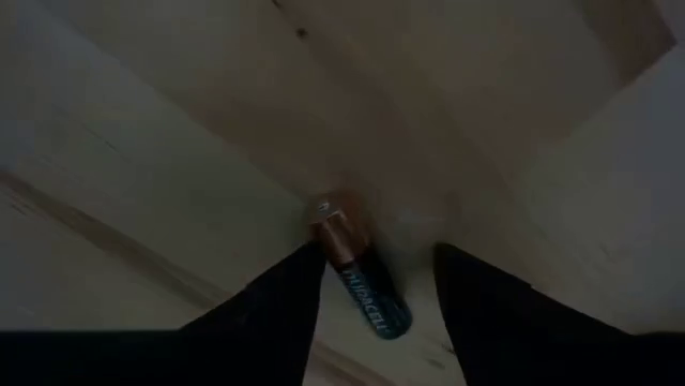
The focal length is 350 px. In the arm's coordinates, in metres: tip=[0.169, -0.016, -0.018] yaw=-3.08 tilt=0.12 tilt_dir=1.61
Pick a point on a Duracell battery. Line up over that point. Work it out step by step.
Duracell battery: at (340, 231)
Going straight down, the gripper lands at: (378, 254)
Offset right in the image ≈ -0.011 m
Offset up in the image ≈ 0.015 m
Image right, in the arm's axes = (cos(yaw), sin(yaw)) = (cos(-3.08), sin(-3.08)) = (-0.998, -0.062)
Image up, in the arm's axes = (-sin(yaw), cos(yaw)) = (0.062, -0.998)
Move = offset right × image right + offset up × image up = -0.011 × (-0.998, -0.062) + 0.015 × (0.062, -0.998) = (0.012, -0.014) m
Target = tip + move = (0.169, -0.016) + (0.012, -0.014) = (0.181, -0.030) m
Distance to move = √(0.012² + (-0.014)²) = 0.018 m
Lined up before moving (within 0.02 m)? 0.018 < 0.02, so yes
